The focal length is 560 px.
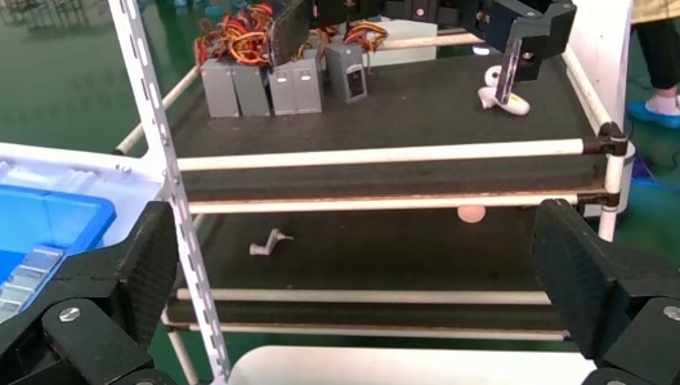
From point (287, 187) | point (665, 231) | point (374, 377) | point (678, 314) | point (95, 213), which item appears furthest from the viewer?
point (665, 231)

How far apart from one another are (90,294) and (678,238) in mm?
2551

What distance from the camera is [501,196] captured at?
1092 millimetres

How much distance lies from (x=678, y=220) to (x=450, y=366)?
203.6 cm

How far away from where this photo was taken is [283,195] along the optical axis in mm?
1184

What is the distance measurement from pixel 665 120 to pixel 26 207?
3.157m

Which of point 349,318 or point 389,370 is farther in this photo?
point 349,318

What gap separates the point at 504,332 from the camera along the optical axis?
4.273 feet

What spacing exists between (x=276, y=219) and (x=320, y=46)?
51.6 cm

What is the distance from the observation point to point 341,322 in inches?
52.87

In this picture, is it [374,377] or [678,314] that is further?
[374,377]

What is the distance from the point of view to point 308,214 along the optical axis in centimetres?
169.1

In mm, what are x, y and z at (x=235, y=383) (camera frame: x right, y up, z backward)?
(-143, -259, -755)

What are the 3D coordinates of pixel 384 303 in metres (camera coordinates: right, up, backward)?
(0.107, -0.271, -1.379)

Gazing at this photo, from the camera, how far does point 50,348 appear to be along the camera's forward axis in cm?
10.3

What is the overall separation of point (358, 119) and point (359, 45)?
0.252 metres

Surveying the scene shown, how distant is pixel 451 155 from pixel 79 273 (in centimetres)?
103.7

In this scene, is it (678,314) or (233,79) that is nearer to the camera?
(678,314)

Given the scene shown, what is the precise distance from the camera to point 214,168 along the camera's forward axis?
1.171 m

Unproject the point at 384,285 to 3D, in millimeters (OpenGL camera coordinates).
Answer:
(110, -232, -1408)

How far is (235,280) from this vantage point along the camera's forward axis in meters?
1.468

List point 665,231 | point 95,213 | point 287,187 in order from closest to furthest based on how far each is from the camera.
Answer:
point 95,213 < point 287,187 < point 665,231

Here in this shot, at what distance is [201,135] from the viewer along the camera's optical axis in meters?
1.350
